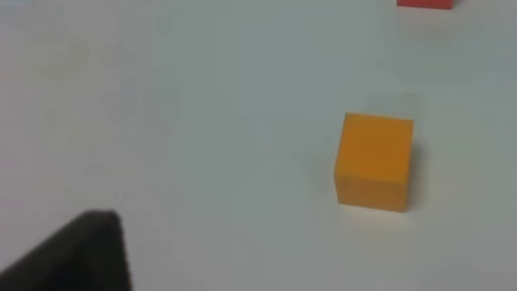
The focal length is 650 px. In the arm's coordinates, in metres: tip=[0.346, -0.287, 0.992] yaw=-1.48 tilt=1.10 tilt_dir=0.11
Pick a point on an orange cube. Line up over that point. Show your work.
Orange cube: pixel (374, 161)
Spot straight below the gripper: below the picture
Gap right in the picture ≈ 0.016 m
Gap up in the picture ≈ 0.137 m
Picture right, in the arm's axes = (cos(yaw), sin(yaw)) = (cos(-1.48), sin(-1.48)) = (0.091, -0.996)
Picture up, in the arm's axes = (-sin(yaw), cos(yaw)) = (0.996, 0.091)
Move = gap right * picture right + gap up * picture up = 0.016 * (0.091, -0.996) + 0.137 * (0.996, 0.091) = (0.138, -0.003) m
Goal = tip + move = (0.346, -0.287) + (0.138, -0.003) = (0.484, -0.290) m
Distance to move = sqrt(0.138^2 + (-0.003)^2) = 0.138 m
Lined up before the move (within 0.02 m)? 0.138 >= 0.02, so no
